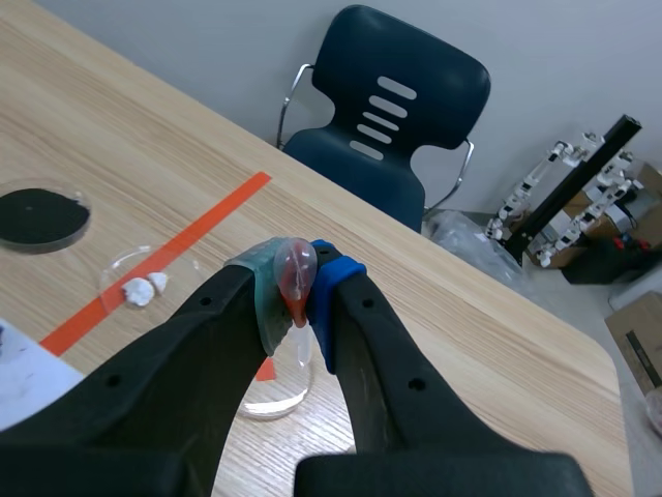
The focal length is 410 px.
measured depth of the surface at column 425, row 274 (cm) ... 53.2
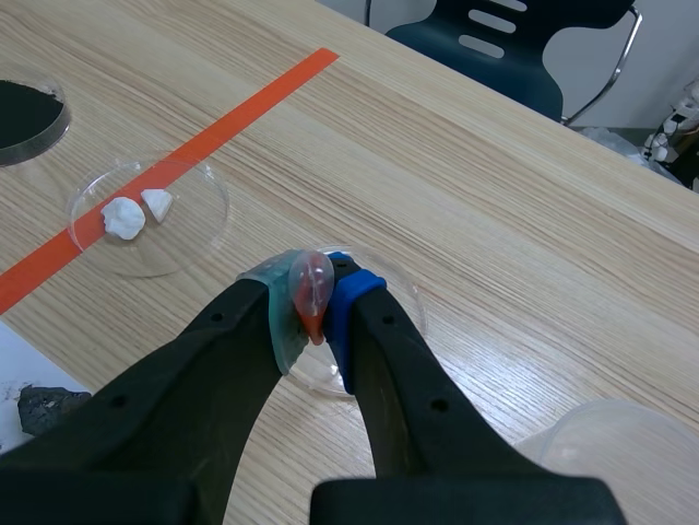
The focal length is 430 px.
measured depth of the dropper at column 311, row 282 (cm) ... 10.7
